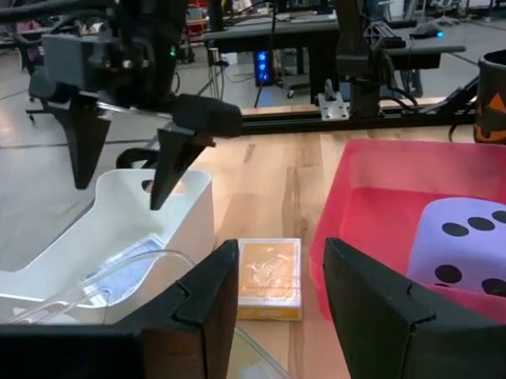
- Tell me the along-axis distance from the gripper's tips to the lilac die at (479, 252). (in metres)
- Roughly 0.104 m.
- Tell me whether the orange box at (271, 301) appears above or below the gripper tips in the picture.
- Below.
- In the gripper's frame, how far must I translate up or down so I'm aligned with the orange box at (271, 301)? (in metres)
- 0.130 m down.
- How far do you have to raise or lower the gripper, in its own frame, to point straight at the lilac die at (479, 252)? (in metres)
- 0.060 m down.
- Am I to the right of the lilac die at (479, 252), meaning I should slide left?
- No.
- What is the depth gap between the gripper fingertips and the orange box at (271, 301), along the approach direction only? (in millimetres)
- Roughly 143 mm.
